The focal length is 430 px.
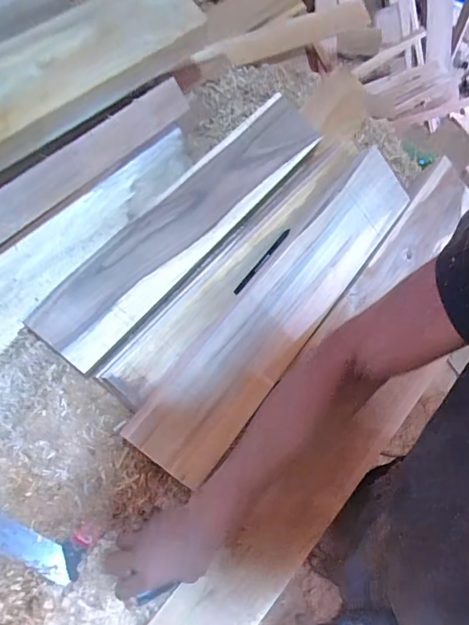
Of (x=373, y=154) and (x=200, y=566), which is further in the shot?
(x=373, y=154)

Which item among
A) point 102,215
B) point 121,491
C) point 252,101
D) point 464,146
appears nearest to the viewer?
point 121,491

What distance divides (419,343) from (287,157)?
0.51 meters

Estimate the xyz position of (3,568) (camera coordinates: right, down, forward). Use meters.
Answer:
(-0.280, 0.314, 0.511)

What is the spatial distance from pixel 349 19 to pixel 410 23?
69.1 centimetres

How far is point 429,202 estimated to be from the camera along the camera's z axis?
2.499 feet

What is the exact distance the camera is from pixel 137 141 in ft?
2.38

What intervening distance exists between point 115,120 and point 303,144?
0.997 feet

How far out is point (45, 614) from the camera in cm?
50.5

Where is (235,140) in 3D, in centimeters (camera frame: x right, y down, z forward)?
(0.6, -27.2, 74.3)

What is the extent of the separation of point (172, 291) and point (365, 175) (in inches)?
13.53

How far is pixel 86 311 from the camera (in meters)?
0.62

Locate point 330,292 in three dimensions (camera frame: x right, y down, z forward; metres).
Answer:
(0.143, -0.026, 0.633)

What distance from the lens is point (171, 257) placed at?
0.67 m

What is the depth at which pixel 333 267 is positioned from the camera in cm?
64.2

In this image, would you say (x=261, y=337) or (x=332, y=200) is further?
(x=332, y=200)

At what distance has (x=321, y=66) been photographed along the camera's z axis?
1.32 meters

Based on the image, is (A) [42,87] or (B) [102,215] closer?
(A) [42,87]

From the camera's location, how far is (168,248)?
0.67m

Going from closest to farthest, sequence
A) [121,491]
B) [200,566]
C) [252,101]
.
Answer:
1. [200,566]
2. [121,491]
3. [252,101]

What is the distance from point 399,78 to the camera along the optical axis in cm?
143.7

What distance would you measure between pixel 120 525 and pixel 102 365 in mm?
216

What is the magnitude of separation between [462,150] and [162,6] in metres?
0.71
